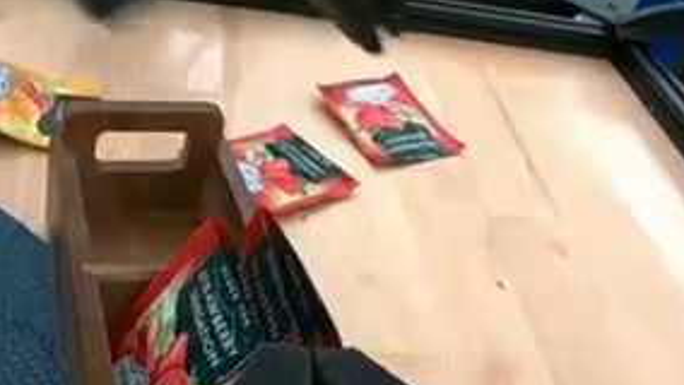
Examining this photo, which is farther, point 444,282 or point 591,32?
point 591,32

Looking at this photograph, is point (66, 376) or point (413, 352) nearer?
point (66, 376)

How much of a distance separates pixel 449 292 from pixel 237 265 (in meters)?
0.153

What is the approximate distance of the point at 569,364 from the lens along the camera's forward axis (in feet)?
1.184

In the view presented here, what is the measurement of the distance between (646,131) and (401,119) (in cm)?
18.0

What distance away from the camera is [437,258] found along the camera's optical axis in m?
0.395

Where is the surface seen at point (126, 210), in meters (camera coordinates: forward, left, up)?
(0.337, 0.096, -0.008)

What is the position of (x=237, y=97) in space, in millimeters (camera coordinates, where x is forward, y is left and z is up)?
(463, 64, 57)

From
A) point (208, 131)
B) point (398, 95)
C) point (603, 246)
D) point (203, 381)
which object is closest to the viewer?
point (203, 381)

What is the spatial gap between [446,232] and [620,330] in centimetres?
9.4

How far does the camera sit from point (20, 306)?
300mm

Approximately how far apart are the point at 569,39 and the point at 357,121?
0.747 ft

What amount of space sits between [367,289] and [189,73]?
19.2 centimetres

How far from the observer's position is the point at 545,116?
53.6 cm

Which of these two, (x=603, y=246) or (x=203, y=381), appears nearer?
(x=203, y=381)

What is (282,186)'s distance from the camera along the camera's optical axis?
1.312ft

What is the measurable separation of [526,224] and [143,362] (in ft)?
0.832

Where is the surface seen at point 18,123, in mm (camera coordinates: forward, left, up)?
(381, 167, 36)

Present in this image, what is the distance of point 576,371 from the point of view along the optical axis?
35.9 centimetres

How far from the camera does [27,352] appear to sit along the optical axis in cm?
28.5

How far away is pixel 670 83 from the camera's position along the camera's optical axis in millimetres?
582

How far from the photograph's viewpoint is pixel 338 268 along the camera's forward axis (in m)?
0.370

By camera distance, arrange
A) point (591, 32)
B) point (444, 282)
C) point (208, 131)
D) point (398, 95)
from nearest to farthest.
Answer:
1. point (208, 131)
2. point (444, 282)
3. point (398, 95)
4. point (591, 32)
